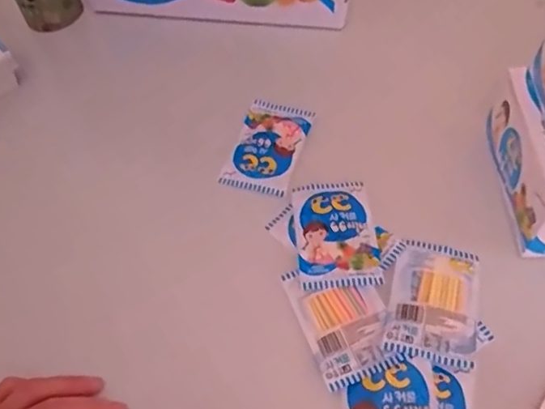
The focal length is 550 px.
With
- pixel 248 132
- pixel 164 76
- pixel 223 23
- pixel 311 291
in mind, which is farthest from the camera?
pixel 164 76

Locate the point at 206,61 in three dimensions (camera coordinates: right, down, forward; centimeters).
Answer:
(-8.0, -17.3, 67.3)

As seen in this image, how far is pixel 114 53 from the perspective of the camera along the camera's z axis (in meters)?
0.671

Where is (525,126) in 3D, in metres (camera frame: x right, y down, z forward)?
(0.196, -0.060, 0.440)

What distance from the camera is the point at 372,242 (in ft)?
1.486

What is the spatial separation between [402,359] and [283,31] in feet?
1.302

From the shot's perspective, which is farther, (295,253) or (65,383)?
(295,253)

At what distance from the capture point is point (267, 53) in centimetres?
65.6

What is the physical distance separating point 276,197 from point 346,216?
2.60 inches

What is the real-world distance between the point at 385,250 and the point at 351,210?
0.045 m

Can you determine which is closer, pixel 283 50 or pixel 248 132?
pixel 248 132

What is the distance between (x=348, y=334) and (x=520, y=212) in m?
0.167

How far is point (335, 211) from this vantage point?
467 millimetres

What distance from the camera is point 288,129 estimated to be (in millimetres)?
526

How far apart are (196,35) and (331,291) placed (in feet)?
1.201

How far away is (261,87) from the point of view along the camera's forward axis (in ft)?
2.260

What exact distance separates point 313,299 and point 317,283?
1.3 centimetres

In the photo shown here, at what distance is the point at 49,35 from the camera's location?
63.3cm

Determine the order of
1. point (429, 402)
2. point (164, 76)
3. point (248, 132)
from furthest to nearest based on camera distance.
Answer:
point (164, 76) > point (248, 132) > point (429, 402)

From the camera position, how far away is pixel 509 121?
0.456 metres

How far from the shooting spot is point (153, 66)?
685mm

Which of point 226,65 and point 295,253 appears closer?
point 295,253

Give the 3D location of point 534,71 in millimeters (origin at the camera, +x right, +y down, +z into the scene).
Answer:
(208, -105, 452)
